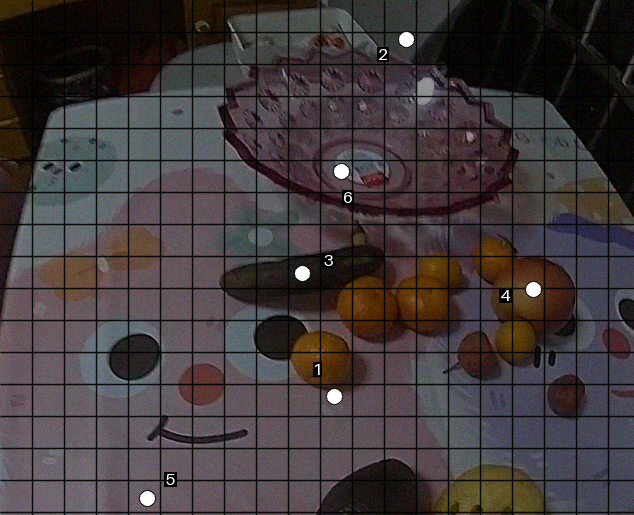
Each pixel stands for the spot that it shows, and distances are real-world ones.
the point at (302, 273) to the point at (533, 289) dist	17 centimetres
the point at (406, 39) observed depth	78 centimetres
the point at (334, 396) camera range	36 centimetres
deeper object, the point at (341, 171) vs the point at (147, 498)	the point at (341, 171)
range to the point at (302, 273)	38 centimetres
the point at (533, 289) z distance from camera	38 centimetres
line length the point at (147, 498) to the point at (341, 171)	35 centimetres
